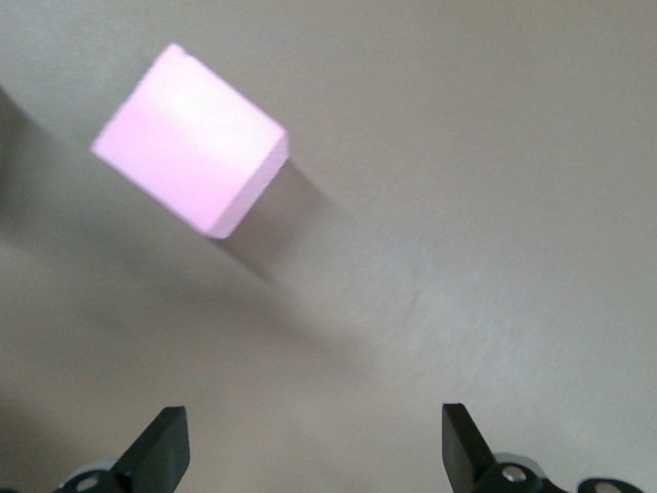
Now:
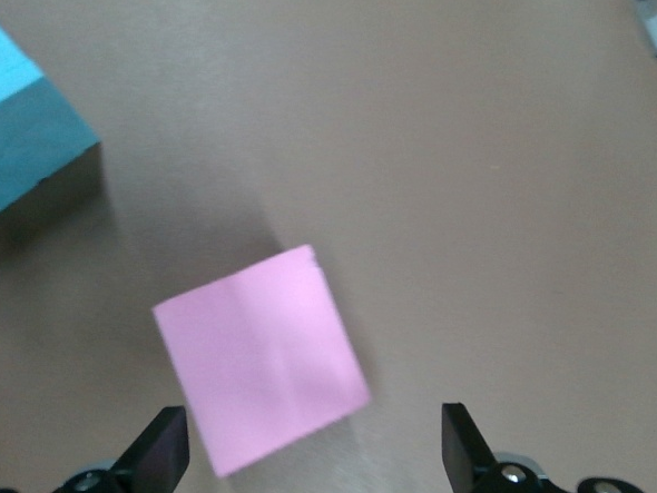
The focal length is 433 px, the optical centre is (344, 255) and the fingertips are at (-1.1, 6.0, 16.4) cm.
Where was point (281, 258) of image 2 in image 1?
[160, 66]
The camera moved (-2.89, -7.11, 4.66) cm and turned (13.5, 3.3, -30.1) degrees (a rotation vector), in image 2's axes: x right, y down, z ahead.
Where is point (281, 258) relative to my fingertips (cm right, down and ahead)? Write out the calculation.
In image 1: (160, 66)
Lens distortion: small
With the camera's turn undone = (160, 66) rotated by (-13.5, -3.3, 30.1) degrees = (236, 106)
Disparity in y = 106 - 258 = -152 px
Pixels from centre = 106 - 255 = -149 px
Depth = (focal length * move down - pixels from centre * move ahead) / disparity = (433 * (-7.11) - (-149) * 4.66) / (-152) = (-3078.63 - (-694.34)) / (-152) = -2384.29 / (-152) = 15.7 cm
Right of the camera = (x - centre x) * depth / focal length = (281 - 344) * 15.7 / 433 = -2.3 cm
Down from the camera = (y - centre y) * depth / focal length = (258 - 255) * 15.7 / 433 = 0.1 cm
From the fingertips = (right, down, depth) - fingertips = (-2.3, 0.1, 15.7) - (-1.1, 6.0, 16.4) = (-1.2, -5.9, -0.7) cm
Is that point where the fingertips would close? no
